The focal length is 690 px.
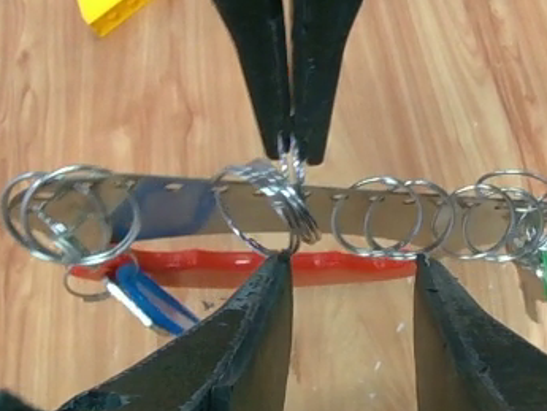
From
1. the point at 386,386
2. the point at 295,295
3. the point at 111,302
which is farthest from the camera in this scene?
the point at 111,302

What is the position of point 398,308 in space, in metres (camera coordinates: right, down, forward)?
(0.062, 0.051, 0.333)

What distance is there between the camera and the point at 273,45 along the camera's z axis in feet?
0.411

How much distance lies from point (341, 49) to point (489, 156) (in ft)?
0.802

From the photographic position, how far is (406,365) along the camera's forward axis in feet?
1.052

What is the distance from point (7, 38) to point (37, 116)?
8.0cm

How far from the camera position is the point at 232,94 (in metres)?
0.421

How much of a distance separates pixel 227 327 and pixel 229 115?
32.1cm

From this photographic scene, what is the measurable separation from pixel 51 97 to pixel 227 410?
0.428 m

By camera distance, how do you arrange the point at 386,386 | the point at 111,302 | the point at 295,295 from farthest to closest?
the point at 111,302, the point at 295,295, the point at 386,386

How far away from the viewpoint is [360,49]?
404mm

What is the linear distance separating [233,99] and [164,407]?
1.163 ft

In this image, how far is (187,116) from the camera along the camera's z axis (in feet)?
1.394

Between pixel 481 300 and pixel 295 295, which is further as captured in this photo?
pixel 295 295

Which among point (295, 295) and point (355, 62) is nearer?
point (295, 295)

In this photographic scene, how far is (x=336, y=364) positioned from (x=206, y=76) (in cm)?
19.9

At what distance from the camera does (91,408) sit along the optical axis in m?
0.074

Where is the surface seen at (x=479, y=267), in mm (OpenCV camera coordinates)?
(101, 30, 326)

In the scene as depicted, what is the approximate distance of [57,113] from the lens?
1.513ft

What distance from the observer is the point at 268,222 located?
15.1 cm

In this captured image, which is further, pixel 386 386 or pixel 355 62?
pixel 355 62

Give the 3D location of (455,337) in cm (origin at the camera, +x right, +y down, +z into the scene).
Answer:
(2.6, 1.9, 9.7)

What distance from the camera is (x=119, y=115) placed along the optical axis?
1.454 feet
